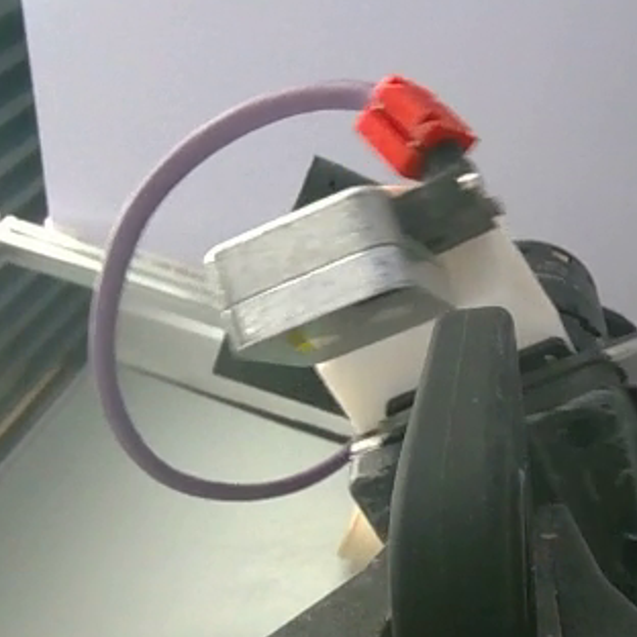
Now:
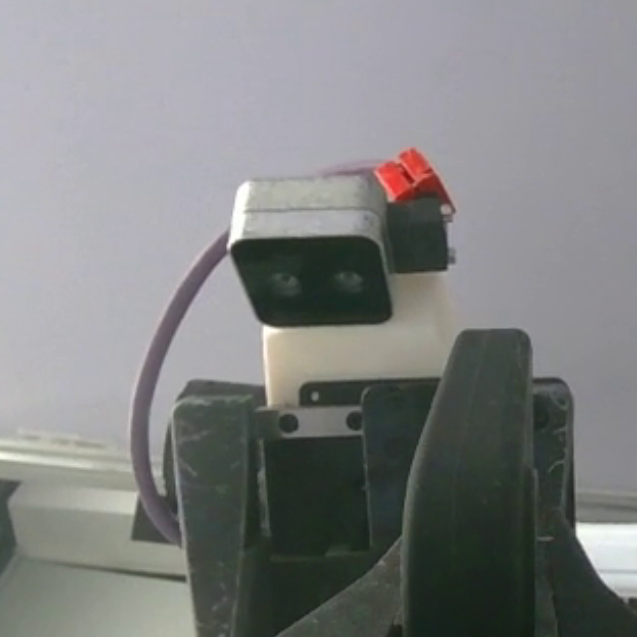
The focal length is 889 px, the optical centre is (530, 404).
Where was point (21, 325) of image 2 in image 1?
[142, 140]
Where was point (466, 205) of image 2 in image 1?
[622, 103]
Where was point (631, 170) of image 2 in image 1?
out of view
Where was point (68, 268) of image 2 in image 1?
[198, 90]
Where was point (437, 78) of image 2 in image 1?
out of view
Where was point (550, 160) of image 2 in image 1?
out of view
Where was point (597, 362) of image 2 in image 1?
out of view
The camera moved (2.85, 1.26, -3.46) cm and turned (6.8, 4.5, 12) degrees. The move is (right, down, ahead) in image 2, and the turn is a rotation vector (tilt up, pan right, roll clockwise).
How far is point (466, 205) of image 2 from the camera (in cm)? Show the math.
In image 1: (622, 103)
Lens distortion: small
Without the rotation = (622, 103) rotated by (-6.8, -4.5, -12) degrees = (499, 212)
Shift in x = 499 - 466 = 33 px
Pixels from centre = 499 - 530 = -31 px
Depth = (focal length · move right - pixels from centre · move ahead) / shift = (889 · 2.85 - (-31) · (-3.46)) / 33 = (2533.65 - 107.26) / 33 = 2426.39 / 33 = 73.5 cm
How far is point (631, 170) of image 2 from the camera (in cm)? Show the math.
In image 1: out of view, so can't triangulate
Depth ≈ 71.4 cm
